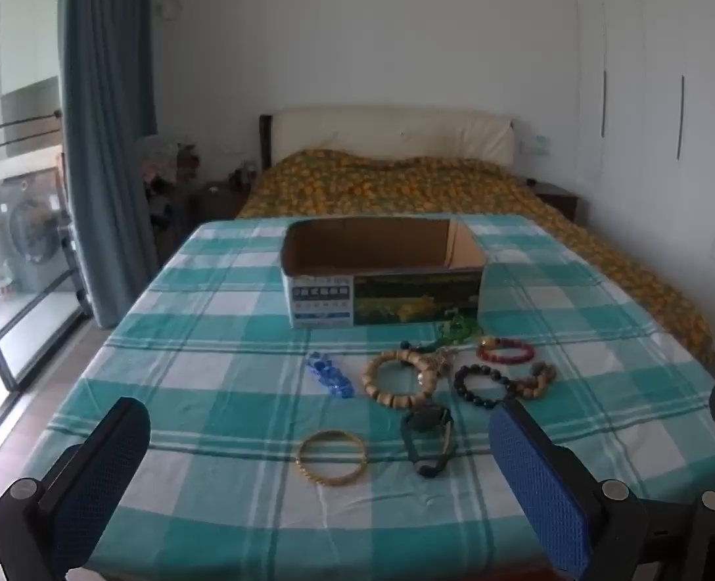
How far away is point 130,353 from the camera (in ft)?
1.594

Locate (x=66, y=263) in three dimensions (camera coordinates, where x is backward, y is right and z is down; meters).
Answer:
(-1.916, -1.676, -0.158)

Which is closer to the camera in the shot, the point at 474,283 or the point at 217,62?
the point at 474,283

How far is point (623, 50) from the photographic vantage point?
6.211ft

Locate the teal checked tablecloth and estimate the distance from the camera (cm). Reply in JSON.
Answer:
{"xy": [202, 378], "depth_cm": 45.1}

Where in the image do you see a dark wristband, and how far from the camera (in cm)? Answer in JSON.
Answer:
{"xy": [428, 438], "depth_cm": 37.8}

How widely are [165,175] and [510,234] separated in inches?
83.34

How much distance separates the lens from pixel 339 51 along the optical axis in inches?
93.07

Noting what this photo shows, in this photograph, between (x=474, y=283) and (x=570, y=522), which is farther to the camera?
(x=474, y=283)

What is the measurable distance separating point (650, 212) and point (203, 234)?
2444 millimetres

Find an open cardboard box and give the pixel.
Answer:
(382, 273)

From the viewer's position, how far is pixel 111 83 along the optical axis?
1.554 metres

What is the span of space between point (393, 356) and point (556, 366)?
21.6 cm

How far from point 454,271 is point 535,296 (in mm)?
203

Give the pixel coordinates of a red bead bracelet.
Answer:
(505, 351)

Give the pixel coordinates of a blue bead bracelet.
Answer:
(328, 374)

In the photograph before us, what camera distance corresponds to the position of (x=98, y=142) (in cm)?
153.2

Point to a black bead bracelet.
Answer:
(484, 386)

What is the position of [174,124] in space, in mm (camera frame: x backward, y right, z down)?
(-2494, -1272, -1183)

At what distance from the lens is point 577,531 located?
0.066 meters

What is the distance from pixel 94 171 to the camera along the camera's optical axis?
5.143ft

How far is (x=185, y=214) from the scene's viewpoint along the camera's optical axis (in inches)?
97.30

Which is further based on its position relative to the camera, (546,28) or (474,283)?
(546,28)
